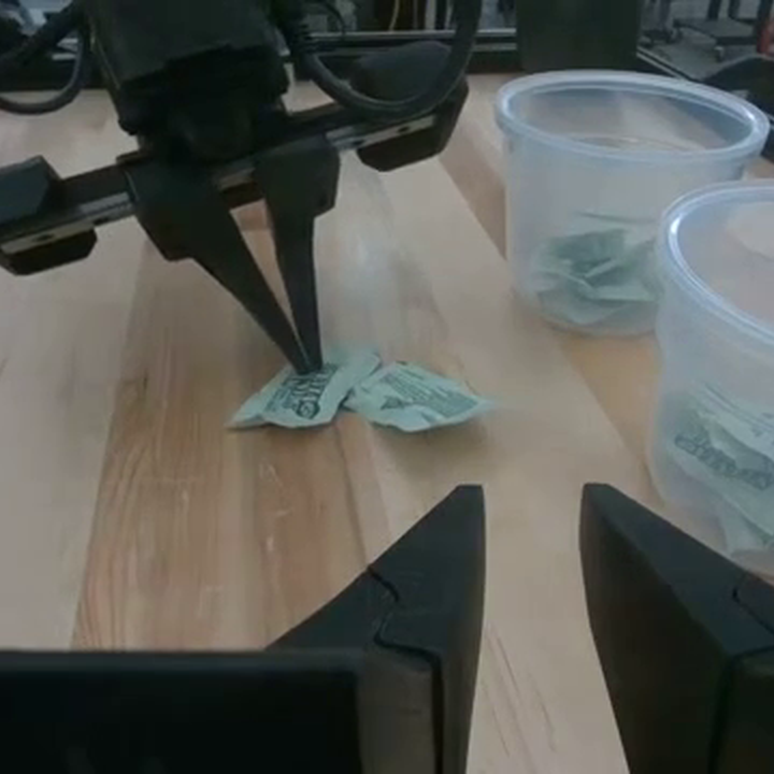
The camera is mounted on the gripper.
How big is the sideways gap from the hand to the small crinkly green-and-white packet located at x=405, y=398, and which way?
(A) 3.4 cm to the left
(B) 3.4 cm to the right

A

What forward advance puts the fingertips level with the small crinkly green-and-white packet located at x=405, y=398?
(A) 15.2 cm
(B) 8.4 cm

A

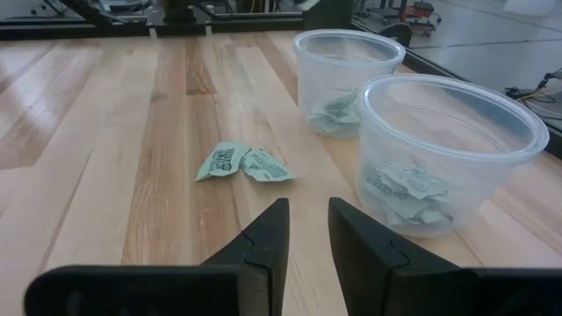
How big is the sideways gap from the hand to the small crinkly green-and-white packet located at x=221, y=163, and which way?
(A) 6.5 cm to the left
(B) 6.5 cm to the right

A

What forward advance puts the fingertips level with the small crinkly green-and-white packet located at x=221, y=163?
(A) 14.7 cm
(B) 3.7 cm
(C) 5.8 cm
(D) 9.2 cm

A

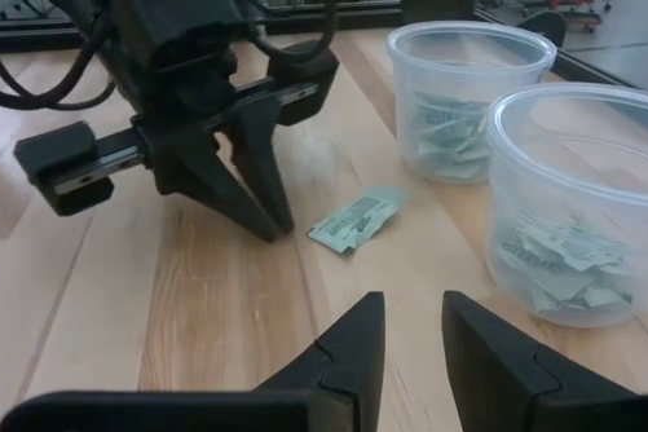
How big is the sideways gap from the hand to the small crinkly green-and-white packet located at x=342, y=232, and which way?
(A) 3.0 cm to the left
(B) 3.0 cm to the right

A

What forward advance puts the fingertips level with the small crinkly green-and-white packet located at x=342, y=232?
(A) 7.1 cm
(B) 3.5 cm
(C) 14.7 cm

C

